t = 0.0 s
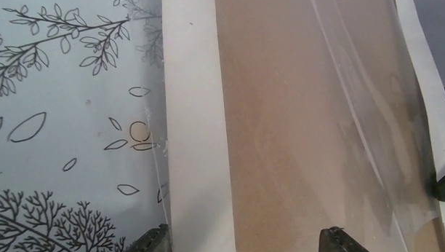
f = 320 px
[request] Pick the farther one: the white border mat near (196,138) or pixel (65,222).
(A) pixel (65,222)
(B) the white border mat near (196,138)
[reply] B
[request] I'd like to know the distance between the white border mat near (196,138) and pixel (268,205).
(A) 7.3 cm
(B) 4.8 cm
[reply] B
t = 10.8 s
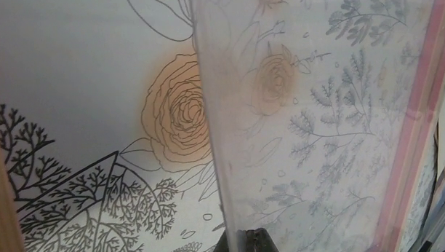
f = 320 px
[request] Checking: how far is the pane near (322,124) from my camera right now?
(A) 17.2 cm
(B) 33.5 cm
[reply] A
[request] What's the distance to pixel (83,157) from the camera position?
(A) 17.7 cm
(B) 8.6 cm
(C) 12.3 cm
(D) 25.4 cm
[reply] B
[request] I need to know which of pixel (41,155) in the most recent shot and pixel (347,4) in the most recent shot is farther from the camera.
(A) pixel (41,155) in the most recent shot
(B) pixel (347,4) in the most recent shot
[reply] B
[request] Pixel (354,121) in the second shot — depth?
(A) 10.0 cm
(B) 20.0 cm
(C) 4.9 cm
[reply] B
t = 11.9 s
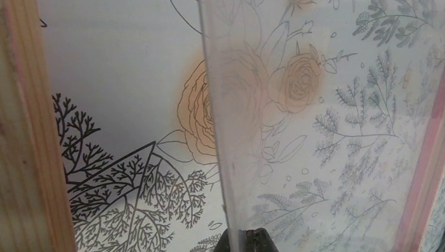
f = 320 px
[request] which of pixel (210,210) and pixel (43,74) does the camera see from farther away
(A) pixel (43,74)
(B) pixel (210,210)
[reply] B
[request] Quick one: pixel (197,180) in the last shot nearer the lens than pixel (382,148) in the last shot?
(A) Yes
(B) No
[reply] A
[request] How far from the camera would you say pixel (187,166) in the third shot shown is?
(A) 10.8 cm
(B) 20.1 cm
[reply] A
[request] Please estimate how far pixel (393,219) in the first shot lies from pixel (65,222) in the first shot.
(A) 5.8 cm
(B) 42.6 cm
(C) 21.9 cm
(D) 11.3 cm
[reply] C
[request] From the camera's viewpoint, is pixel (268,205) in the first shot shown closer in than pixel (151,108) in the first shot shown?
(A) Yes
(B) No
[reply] B
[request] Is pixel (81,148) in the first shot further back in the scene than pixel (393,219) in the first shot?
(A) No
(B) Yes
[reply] A
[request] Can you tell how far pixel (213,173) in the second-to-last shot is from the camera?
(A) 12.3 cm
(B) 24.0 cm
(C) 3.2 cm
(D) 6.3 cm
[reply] A
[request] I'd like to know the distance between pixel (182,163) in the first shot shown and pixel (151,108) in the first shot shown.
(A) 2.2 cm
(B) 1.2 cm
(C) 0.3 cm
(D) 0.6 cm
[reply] A
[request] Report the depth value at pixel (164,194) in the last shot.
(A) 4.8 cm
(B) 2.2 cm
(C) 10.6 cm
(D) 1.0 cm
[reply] C
